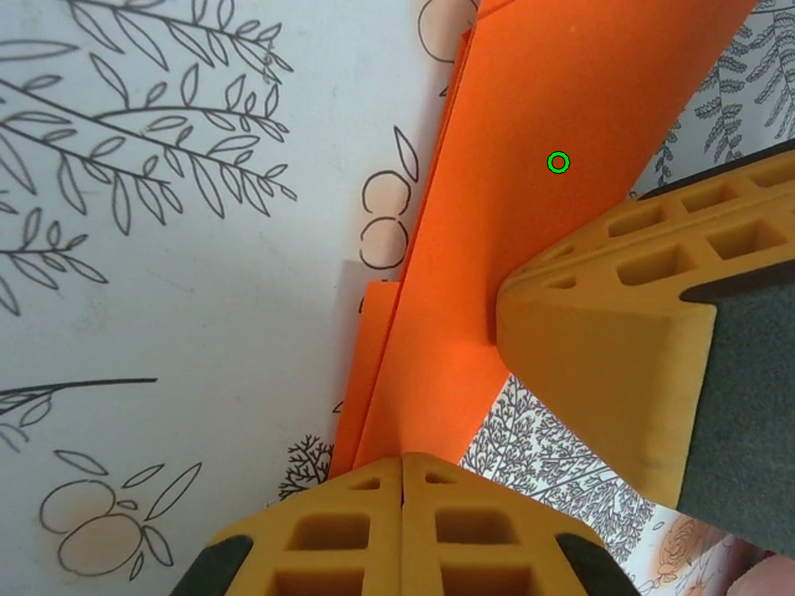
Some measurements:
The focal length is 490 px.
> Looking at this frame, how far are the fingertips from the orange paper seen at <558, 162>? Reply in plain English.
Around 0.068 meters, I'd say.
